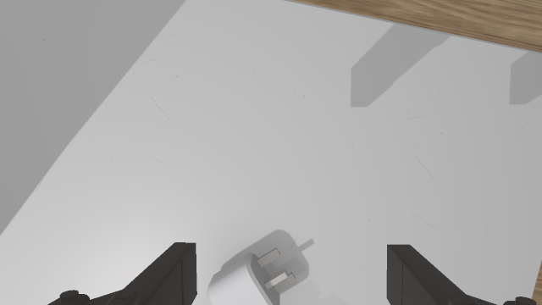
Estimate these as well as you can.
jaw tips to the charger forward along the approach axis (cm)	9
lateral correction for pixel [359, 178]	right
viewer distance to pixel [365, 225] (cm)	29
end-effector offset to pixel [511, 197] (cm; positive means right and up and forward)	(+17, +0, +14)
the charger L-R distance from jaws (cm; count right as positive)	-3
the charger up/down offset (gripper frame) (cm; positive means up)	-5
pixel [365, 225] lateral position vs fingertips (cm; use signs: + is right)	+6
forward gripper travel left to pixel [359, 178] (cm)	14
